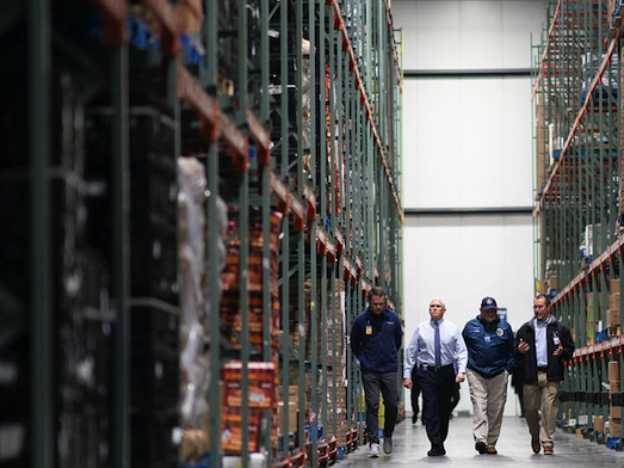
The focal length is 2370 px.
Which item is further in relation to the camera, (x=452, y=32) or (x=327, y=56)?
(x=452, y=32)

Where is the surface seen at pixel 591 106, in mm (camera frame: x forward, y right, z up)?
(35162, 4154, 1891)

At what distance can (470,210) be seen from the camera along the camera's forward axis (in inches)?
2263

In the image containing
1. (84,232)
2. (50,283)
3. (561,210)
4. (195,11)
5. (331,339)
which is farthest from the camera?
(561,210)

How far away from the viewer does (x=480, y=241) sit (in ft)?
187

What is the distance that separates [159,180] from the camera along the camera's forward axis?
1002cm

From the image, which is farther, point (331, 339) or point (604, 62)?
point (604, 62)

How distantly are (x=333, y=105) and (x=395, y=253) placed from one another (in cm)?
2351

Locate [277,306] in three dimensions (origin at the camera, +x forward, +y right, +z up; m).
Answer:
(17.77, -0.26, -0.54)

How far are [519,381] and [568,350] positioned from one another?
287 centimetres

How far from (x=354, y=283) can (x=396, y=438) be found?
442 cm

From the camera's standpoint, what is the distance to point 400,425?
47279 millimetres

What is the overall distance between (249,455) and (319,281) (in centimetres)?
1273

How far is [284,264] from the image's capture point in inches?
758

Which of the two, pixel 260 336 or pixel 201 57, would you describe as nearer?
pixel 201 57

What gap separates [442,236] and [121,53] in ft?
158

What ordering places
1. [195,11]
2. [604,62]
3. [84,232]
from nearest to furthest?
[84,232], [195,11], [604,62]

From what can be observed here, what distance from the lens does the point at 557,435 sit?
42.4 metres

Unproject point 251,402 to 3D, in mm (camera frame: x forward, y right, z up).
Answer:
(15149, -389, -1079)

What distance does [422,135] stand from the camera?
5799 cm

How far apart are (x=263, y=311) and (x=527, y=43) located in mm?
42480

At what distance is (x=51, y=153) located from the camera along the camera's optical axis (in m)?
7.72

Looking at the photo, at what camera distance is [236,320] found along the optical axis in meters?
15.5
